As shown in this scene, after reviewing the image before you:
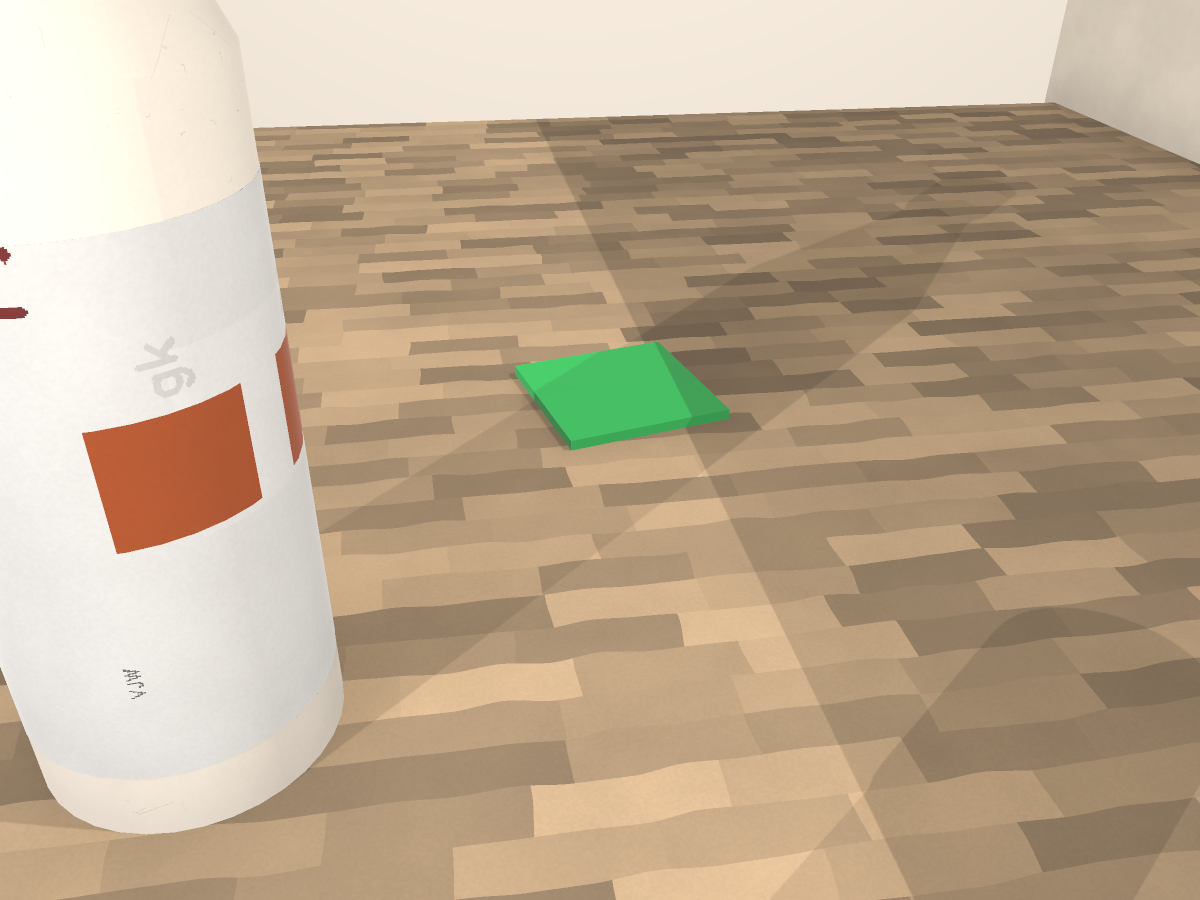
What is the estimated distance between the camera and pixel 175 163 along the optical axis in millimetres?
143

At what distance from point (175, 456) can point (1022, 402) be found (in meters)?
0.278

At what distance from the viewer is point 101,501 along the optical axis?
15.7 centimetres

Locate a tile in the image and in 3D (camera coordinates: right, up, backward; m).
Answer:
[618,395], at (0.006, 0.018, -0.339)

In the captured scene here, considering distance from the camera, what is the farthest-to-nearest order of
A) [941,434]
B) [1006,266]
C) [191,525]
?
[1006,266] → [941,434] → [191,525]

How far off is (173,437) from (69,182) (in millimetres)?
41

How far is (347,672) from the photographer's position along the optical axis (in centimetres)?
23.2

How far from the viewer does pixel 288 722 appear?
19.9cm

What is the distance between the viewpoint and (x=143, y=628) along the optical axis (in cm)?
17.0

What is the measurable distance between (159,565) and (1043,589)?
206 mm

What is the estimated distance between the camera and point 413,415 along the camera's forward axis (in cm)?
33.3

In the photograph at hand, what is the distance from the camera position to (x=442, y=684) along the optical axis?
0.752 ft

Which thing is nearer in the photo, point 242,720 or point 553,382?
point 242,720

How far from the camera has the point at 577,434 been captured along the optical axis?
0.317m

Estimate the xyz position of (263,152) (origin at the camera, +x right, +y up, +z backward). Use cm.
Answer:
(-19.4, 17.1, -59.4)

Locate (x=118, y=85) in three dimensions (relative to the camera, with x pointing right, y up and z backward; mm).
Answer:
(-62, 47, -133)

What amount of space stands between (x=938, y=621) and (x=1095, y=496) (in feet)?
0.269

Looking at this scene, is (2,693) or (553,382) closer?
(2,693)
